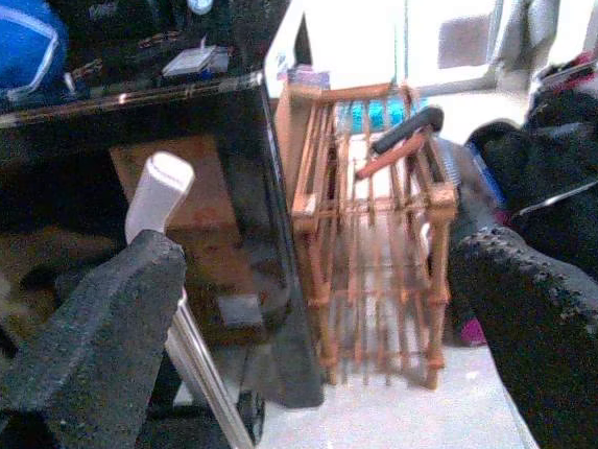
Relative to the camera, the spot at pixel (568,288) sits at a depth of 71 mm.
Seen from the camera, of the spot at pixel (219,211) and the spot at pixel (496,307) the further one is the spot at pixel (219,211).
In the real scene, the spot at pixel (219,211) and the spot at pixel (496,307) are separated by 675 mm, point to point.
The z-distance from the camera to the spot at pixel (478,316) is 100 mm.
Between the spot at pixel (141,218) and the spot at pixel (593,288), the more distant from the lens is the spot at pixel (141,218).
